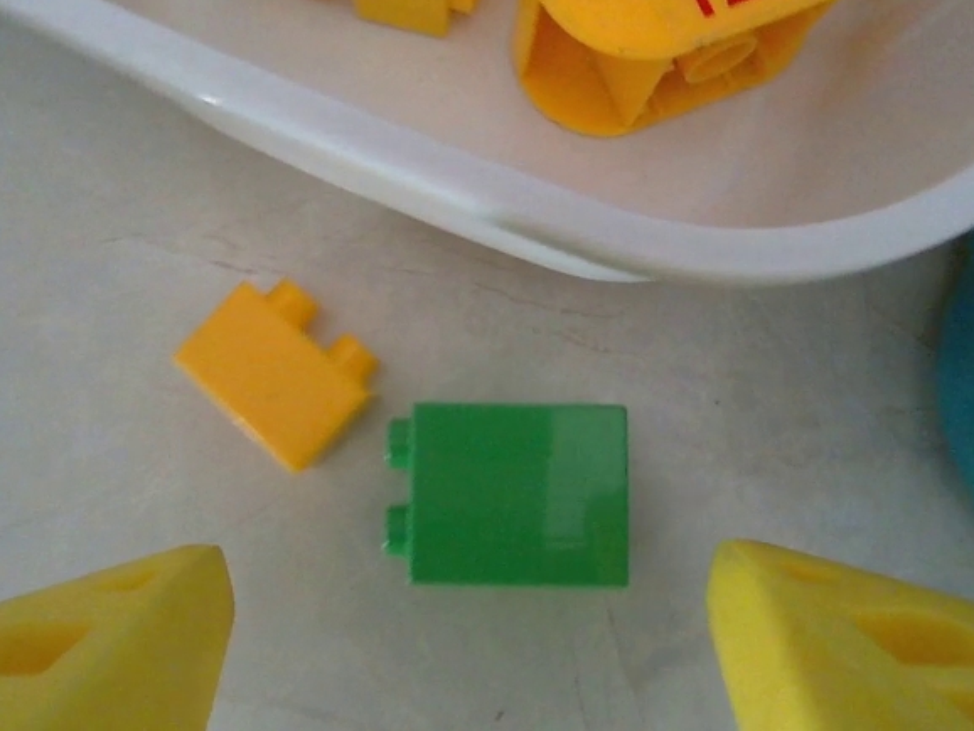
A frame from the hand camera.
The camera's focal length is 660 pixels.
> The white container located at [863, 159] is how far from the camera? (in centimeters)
The z-distance from the camera to the white container located at [863, 159] is 10.0 cm.
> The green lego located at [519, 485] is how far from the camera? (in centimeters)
The z-distance from the camera to the green lego located at [519, 485] is 11.5 cm.
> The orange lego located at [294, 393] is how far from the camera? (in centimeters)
The z-distance from the camera to the orange lego located at [294, 393] is 11.8 cm.
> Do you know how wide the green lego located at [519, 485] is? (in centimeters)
A grasp on the green lego located at [519, 485] requires a jaw opening of about 3.7 cm.
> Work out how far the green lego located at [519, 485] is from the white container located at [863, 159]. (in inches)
Between the green lego located at [519, 485] and the white container located at [863, 159], the distance is 3.0 in.
